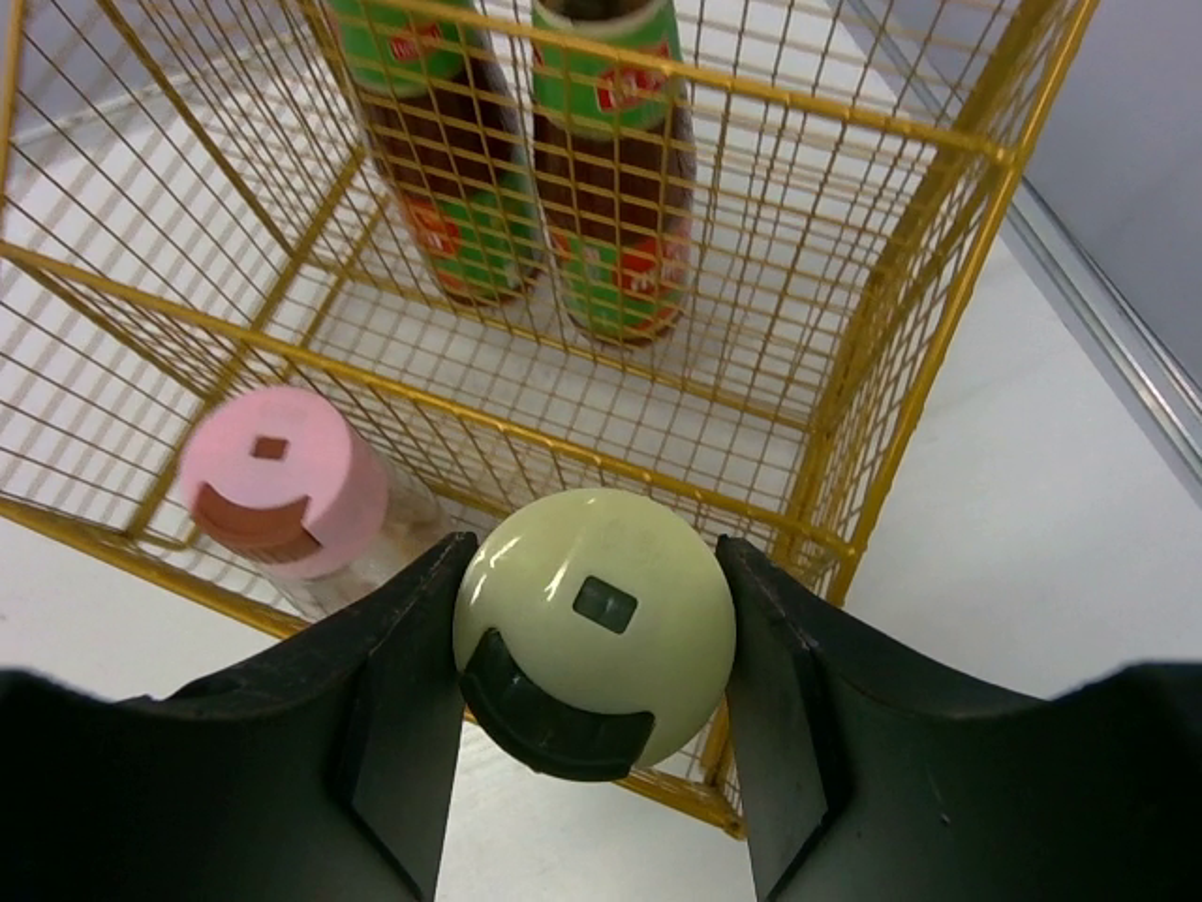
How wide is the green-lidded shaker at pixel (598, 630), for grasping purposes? approx. 4.6 cm
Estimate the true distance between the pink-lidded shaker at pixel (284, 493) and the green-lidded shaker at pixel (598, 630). approx. 10.7 cm
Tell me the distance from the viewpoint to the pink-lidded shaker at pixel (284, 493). approx. 18.7 cm
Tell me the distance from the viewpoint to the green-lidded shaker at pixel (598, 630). approx. 11.8 cm
